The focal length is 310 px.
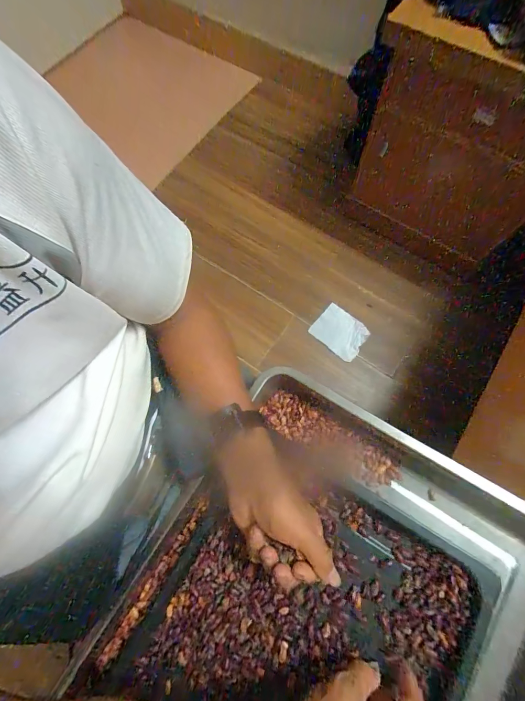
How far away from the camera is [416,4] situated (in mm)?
468

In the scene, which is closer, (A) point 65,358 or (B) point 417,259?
(A) point 65,358

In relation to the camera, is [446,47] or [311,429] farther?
[446,47]

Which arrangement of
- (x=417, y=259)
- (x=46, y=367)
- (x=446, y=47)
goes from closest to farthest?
(x=46, y=367)
(x=446, y=47)
(x=417, y=259)

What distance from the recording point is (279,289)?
3.209 ft

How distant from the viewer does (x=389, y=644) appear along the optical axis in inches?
12.44

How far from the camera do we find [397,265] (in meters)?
0.898

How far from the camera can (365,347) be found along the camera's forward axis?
3.056 ft

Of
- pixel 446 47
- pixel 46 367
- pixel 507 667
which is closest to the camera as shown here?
pixel 46 367

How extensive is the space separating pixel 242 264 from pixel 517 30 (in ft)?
2.416

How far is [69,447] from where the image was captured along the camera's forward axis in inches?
10.24

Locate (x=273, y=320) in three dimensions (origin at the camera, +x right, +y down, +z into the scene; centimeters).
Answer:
(3.2, -8.8, 91.8)

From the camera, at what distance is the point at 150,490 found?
13.56 inches

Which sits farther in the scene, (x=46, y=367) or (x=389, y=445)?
(x=389, y=445)

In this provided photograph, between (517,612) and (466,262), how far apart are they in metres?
0.740

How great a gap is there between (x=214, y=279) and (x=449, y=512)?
30.91 inches

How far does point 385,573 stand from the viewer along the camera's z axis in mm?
336

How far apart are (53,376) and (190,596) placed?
28.8 cm

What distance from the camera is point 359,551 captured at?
34.6cm

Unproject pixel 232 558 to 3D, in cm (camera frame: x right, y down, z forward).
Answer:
(-3.4, 23.5, 35.2)

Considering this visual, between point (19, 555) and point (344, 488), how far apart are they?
1.052ft

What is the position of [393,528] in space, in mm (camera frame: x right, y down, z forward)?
(146, 198, 346)

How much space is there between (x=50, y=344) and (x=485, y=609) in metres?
0.465
